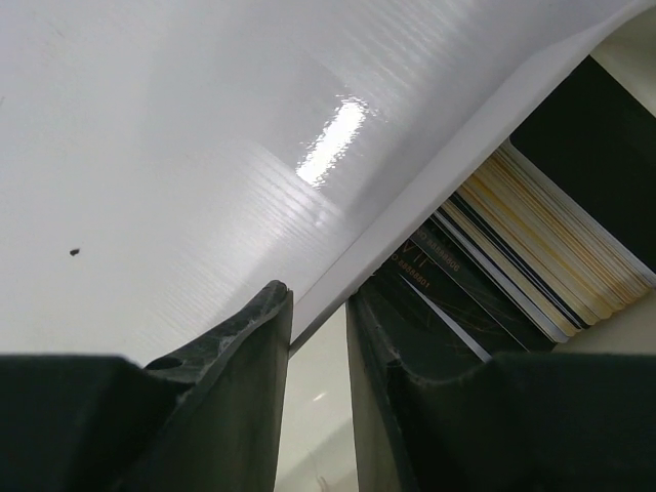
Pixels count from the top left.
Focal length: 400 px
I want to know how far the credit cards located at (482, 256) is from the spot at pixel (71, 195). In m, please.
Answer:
About 0.237 m.
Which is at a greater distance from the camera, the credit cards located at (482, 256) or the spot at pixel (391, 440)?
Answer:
The credit cards located at (482, 256).
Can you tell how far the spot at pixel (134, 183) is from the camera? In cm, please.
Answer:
About 22.3 cm.
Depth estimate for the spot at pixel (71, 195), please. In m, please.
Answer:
About 0.233 m.
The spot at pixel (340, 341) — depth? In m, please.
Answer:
About 0.228 m.
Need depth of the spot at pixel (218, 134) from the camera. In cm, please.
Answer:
About 20.5 cm.
